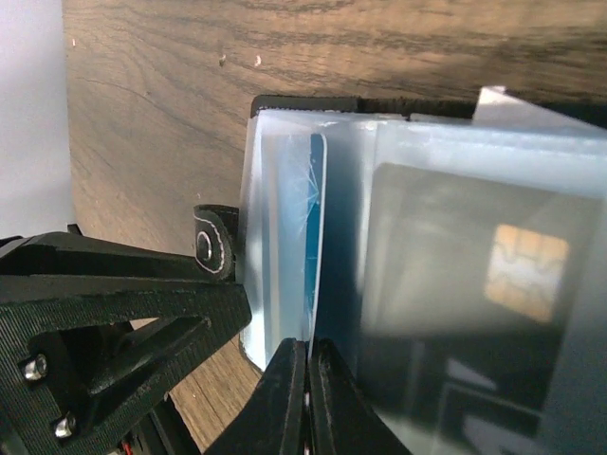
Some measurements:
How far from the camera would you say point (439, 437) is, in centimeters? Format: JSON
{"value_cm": 8.3}
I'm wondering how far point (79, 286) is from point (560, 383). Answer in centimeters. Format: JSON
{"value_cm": 11.9}
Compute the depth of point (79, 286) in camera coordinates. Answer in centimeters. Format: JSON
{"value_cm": 10.7}
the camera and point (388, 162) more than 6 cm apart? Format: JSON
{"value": true}
